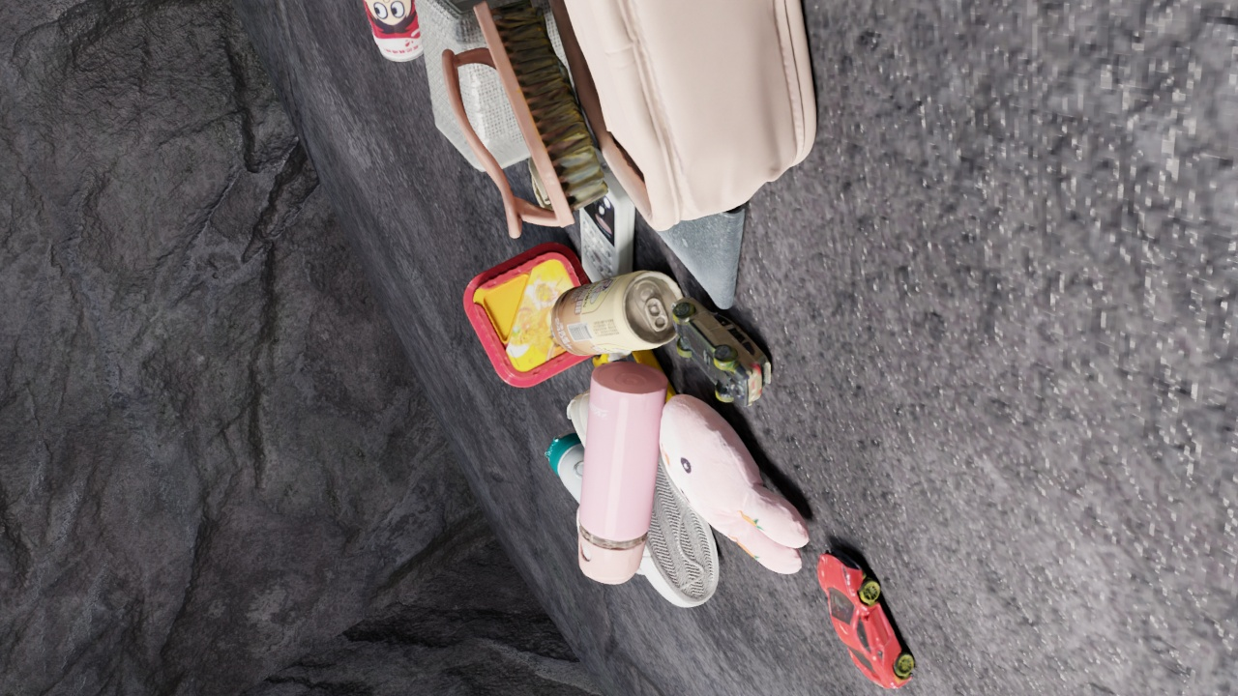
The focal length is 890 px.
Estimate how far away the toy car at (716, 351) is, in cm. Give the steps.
Opposite edges: (675, 302), (759, 398)
True span across the view ≈ 8.7 cm
Apparent span = sqrt((759 - 675)^2 + (398 - 302)^2) = 128 px
Depth = focal length * true span / apparent span = 890 * 8.7 / 128 = 60.5 cm
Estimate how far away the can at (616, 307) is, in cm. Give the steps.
Opposite edges: (551, 315), (683, 297)
True span across the view ≈ 10.4 cm
Apparent span = sqrt((683 - 551)^2 + (315 - 297)^2) = 133 px
Depth = focal length * true span / apparent span = 890 * 10.4 / 133 = 69.6 cm
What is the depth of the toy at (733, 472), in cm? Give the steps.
Opposite edges: (665, 404), (796, 572)
True span across the view ≈ 16.8 cm
Apparent span = sqrt((796 - 665)^2 + (572 - 404)^2) = 213 px
Depth = focal length * true span / apparent span = 890 * 16.8 / 213 = 70.2 cm
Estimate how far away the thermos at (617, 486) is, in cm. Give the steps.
Opposite edges: (631, 363), (604, 583)
True span across the view ≈ 19.8 cm
Apparent span = sqrt((631 - 604)^2 + (583 - 363)^2) = 222 px
Depth = focal length * true span / apparent span = 890 * 19.8 / 222 = 79.4 cm
